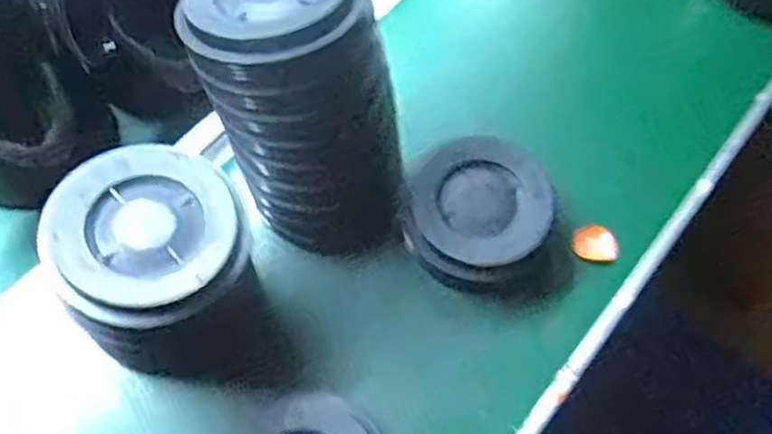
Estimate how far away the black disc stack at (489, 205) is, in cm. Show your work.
Endpoints: (481, 135), (482, 294)
True size ≈ 12.6 cm
Size in pixels = √((482 − 481)² + (294 − 135)²) = 159 px
Focal length ≈ 710 px
Depth = focal length × true size / size in pixels = 710 × 12.6 / 159 = 56.3 cm
